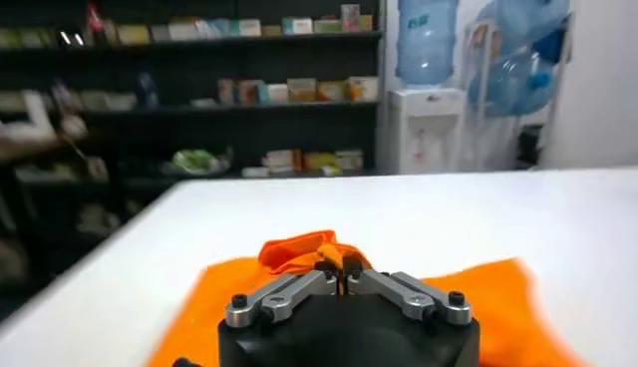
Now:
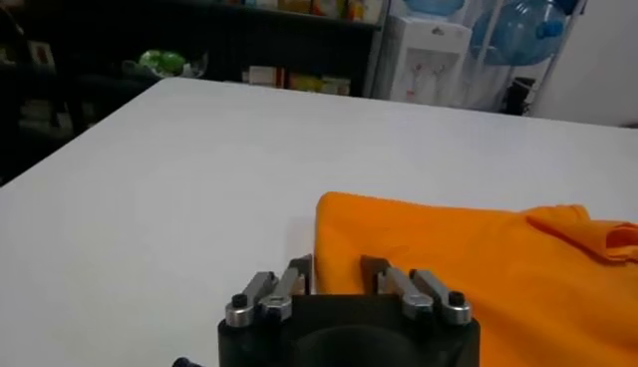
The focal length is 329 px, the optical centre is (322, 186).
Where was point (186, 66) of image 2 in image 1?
[213, 161]
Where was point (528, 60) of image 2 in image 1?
[530, 108]
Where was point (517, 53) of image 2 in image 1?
[516, 104]
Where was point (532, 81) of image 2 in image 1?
[540, 126]
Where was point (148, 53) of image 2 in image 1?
[179, 153]
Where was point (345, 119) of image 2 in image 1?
[330, 200]
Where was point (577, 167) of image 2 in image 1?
[549, 218]
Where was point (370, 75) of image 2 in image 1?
[378, 145]
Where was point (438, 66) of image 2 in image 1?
[440, 128]
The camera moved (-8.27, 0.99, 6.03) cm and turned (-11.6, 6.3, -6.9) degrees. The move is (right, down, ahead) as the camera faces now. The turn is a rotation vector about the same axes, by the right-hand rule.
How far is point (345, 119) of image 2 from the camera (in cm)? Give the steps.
In image 1: (330, 200)
Lens distortion: small
Without the rotation = (330, 200) rotated by (11.6, -6.3, 6.9) degrees = (296, 132)
Shift in x = 296 − 345 = -49 px
Pixels from centre = 296 − 322 = -26 px
Depth = (focal length × move right − pixels from centre × move ahead) ÷ shift = (329 × (-8.27) − (-26) × 6.03) ÷ (-49) = (-2720.83 − (-156.78)) ÷ (-49) = -2564.05 ÷ (-49) = 52.3 cm
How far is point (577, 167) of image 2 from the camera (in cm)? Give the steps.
In image 1: (549, 218)
Lens distortion: small
Without the rotation = (549, 218) rotated by (11.6, -6.3, 6.9) degrees = (497, 174)
Shift in x = 497 − 577 = -80 px
Pixels from centre = 497 − 322 = 175 px
Depth = (focal length × move right − pixels from centre × move ahead) ÷ shift = (329 × (-8.27) − 175 × 6.03) ÷ (-80) = (-2720.83 − 1055.25) ÷ (-80) = -3776.08 ÷ (-80) = 47.2 cm
